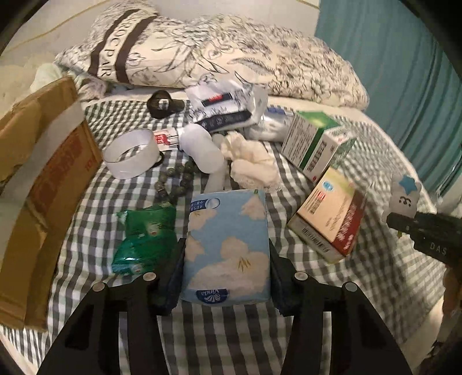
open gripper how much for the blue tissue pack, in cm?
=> 4.6 cm
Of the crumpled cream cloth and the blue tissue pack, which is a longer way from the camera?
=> The crumpled cream cloth
